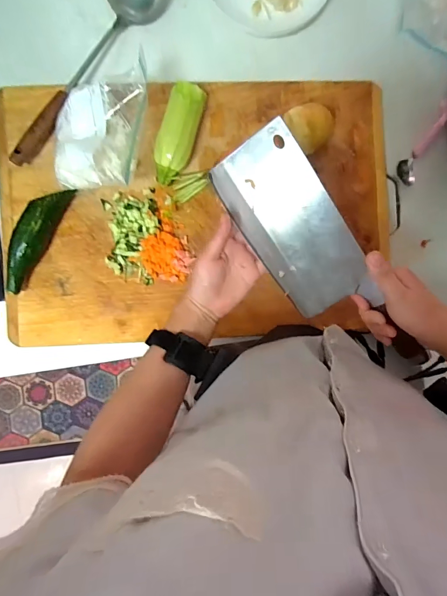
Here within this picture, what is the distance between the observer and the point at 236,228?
0.423 m

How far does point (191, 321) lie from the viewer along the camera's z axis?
414 millimetres

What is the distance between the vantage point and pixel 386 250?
54.5cm

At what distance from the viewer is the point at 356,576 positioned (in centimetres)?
17.2

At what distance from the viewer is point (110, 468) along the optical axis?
0.340 meters

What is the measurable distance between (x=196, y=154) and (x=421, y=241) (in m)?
0.375

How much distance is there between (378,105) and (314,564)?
57.1cm

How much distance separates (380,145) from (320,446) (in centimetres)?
45.3

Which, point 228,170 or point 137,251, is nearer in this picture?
point 228,170

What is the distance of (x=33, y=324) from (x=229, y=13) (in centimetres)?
52.9

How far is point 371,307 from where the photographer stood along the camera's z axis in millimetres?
396

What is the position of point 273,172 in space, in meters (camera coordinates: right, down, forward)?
(0.052, -0.131, 0.374)

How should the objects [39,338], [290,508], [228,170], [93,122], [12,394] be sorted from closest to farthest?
[290,508], [228,170], [93,122], [39,338], [12,394]

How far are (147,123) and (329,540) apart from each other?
519mm

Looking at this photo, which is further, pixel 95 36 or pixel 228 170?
pixel 95 36

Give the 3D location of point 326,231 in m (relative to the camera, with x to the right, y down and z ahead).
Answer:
(0.110, -0.071, 0.385)

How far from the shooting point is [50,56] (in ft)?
1.793

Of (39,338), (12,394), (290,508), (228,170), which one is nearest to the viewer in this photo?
(290,508)

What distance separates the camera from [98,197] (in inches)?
20.29

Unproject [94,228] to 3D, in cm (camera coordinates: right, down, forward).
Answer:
(-18.3, -10.0, 52.2)

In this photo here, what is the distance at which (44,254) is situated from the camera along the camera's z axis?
1.687ft

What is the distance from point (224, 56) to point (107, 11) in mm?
180
